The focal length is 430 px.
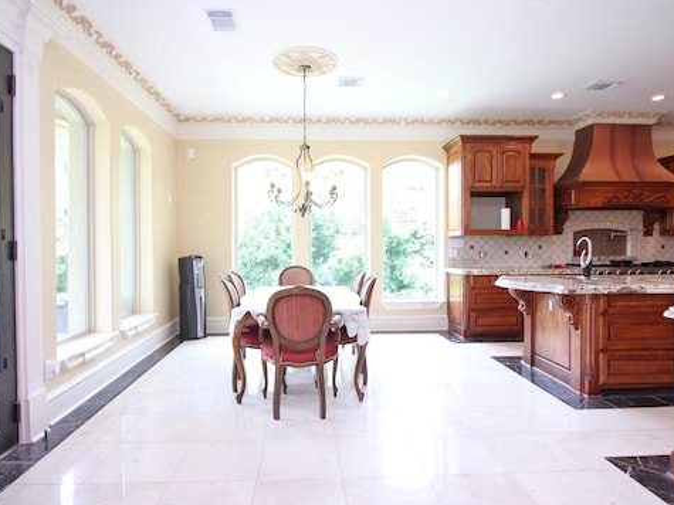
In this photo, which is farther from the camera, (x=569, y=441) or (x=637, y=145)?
(x=637, y=145)

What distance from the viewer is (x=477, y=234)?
5585 mm

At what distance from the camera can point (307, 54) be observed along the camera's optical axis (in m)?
3.72

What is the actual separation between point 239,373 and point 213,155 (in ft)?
10.9

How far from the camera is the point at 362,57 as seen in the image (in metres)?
3.83

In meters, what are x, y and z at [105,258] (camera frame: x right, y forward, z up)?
(-2.04, 3.74, -0.06)

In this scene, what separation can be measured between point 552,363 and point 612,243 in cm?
325

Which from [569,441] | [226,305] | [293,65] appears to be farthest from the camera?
[226,305]

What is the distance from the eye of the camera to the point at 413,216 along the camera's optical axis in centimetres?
608

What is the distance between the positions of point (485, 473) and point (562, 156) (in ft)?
16.8

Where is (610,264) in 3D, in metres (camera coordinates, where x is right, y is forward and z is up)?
(3.63, 5.84, -0.16)

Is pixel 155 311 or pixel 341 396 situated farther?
pixel 155 311

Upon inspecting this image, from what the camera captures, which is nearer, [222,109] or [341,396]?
[341,396]

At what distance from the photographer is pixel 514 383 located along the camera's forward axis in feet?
12.2

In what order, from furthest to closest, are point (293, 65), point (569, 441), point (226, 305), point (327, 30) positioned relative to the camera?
point (226, 305), point (293, 65), point (327, 30), point (569, 441)

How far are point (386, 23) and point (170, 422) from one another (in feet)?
10.6

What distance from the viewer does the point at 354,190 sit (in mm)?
5972

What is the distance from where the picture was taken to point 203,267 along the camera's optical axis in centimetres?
552

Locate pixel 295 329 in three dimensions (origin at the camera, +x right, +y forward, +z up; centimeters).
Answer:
(-28, 289, -52)

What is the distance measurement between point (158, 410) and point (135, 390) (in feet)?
1.80

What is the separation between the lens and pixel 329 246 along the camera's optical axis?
5.95 metres

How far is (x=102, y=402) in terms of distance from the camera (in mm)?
3184

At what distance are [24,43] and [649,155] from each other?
21.8 ft
